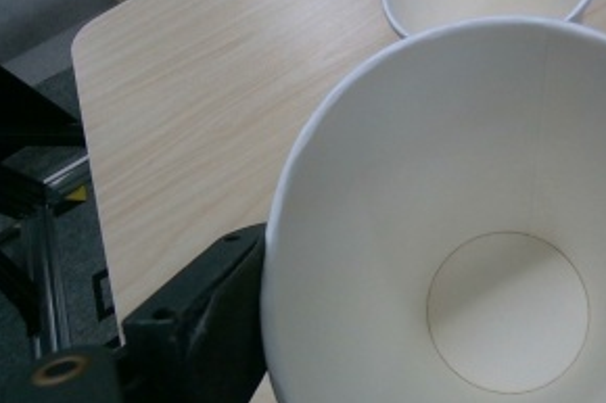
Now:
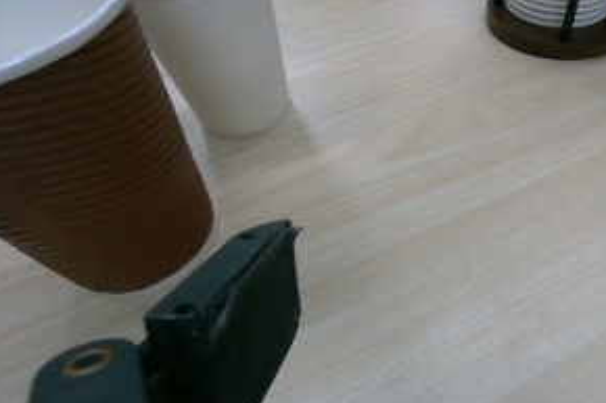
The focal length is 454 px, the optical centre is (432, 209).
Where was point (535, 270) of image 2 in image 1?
out of view
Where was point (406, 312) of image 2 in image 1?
out of view
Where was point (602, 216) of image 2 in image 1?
out of view
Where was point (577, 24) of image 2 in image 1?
out of view
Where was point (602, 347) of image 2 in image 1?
out of view
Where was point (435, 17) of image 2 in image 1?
out of view
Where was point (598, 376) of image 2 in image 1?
out of view
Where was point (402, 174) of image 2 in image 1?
out of view
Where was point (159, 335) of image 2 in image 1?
on the gripper
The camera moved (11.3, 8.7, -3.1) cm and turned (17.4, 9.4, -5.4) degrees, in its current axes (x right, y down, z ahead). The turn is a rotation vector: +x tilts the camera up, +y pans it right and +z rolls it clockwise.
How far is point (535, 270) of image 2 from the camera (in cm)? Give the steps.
Same point in image 1: out of view, so can't triangulate
Estimated depth ≈ 19.6 cm
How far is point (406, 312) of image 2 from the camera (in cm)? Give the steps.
Same point in image 1: out of view, so can't triangulate
Estimated depth ≈ 18.3 cm
